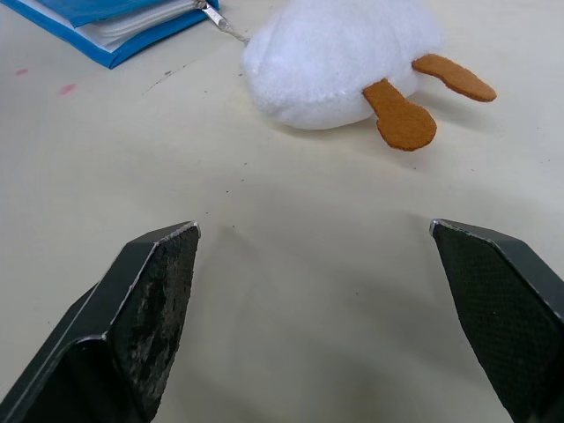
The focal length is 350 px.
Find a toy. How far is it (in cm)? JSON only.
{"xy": [338, 57], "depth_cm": 13.5}
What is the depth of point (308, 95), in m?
0.135
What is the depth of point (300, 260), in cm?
11.9
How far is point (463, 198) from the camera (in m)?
0.132
